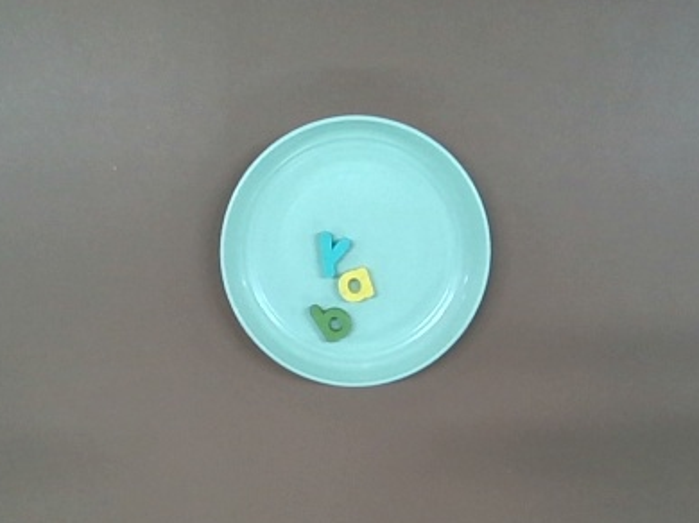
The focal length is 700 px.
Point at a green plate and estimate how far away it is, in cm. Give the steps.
Position in the image: (370, 181)
Edge pixels: (221, 251), (490, 251)
Span in pixels = 490 - 221 = 269 px
True span ≈ 19.7 cm
Depth = focal length · true span / span in pixels = 700 · 19.7 / 269 = 51.3 cm
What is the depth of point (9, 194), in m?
0.526
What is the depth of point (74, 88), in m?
0.508
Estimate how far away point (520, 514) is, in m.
0.581
